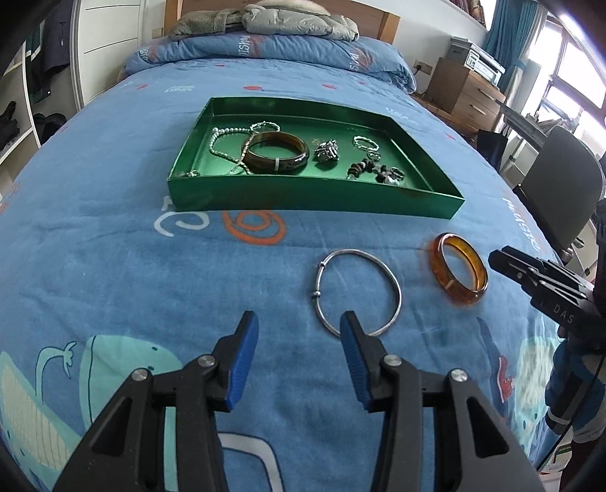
Operator: which one is more distant the surface at <416, 91> or the surface at <364, 253>
A) the surface at <416, 91>
B) the surface at <364, 253>
Robot: A
Operator: which one is more distant the surface at <207, 174> or the surface at <326, 77>
A) the surface at <326, 77>
B) the surface at <207, 174>
Robot: A
Operator: which one is more distant the surface at <386, 70> or the surface at <377, 313>
A) the surface at <377, 313>
B) the surface at <386, 70>
Robot: B
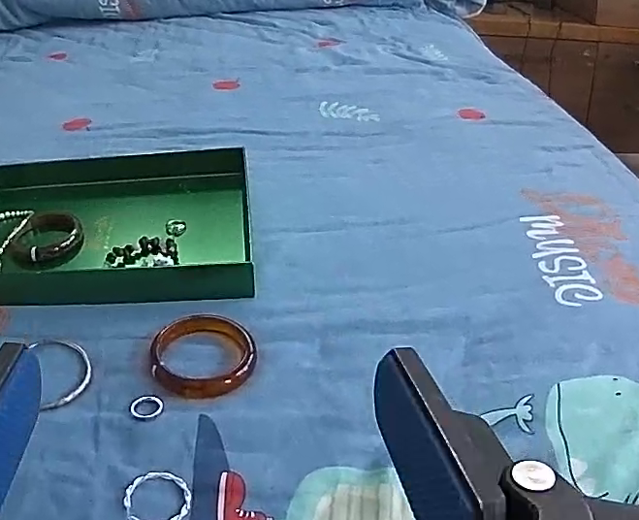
Operator: which one is more distant the surface at <374, 115> or the surface at <449, 233>
A) the surface at <374, 115>
B) the surface at <449, 233>
Robot: A
Operator: which one is more distant the surface at <335, 21> or the surface at <349, 479>
A) the surface at <335, 21>
B) the surface at <349, 479>
Robot: A
Operator: which one is more distant the surface at <600, 15> or the surface at <456, 241>
A) the surface at <456, 241>
B) the surface at <600, 15>
Robot: B
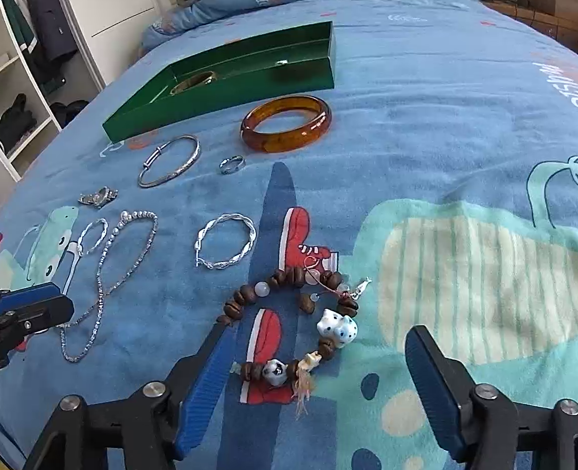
Operator: which one is more distant the surface at <117, 282> or the surface at <380, 75>
A) the surface at <380, 75>
B) the surface at <117, 282>
Robot: A
Operator: which one is more distant the surface at <65, 360> or the surface at <386, 71>
A) the surface at <386, 71>
B) the surface at <65, 360>
Robot: A
Operator: which one is more distant the surface at <60, 270> or the surface at <541, 292>
A) the surface at <60, 270>
B) the surface at <541, 292>
Robot: A
